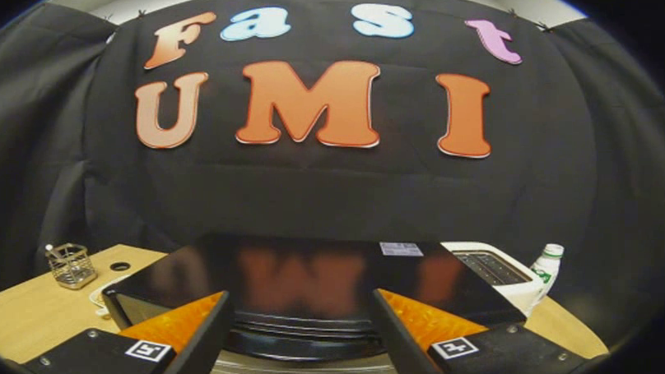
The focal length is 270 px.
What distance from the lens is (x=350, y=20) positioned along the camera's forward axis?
67.3cm

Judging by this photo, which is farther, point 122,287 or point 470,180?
point 470,180

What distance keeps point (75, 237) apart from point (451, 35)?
160.0cm

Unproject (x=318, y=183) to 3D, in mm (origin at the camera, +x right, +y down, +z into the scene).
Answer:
(-36, -10, 716)

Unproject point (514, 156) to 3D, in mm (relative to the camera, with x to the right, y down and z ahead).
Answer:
(559, -116, 681)

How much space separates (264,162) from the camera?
723 millimetres

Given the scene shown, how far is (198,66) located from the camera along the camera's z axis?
2.350 ft

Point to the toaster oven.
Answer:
[304, 272]

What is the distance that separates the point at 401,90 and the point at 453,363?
2.407 feet

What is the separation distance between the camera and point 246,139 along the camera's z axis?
2.370ft

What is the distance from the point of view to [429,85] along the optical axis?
67.6 centimetres

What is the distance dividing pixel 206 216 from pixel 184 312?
711 mm

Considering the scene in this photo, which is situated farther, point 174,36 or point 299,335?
point 174,36

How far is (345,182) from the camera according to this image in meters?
0.712

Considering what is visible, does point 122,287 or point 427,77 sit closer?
point 122,287

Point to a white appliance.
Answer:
(493, 268)

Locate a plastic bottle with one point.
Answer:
(546, 270)

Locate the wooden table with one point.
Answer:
(16, 317)

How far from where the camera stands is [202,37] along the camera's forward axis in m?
0.706

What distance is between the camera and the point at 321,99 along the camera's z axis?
2.279ft

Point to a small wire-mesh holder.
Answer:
(70, 265)

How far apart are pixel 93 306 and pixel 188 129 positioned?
0.638 metres
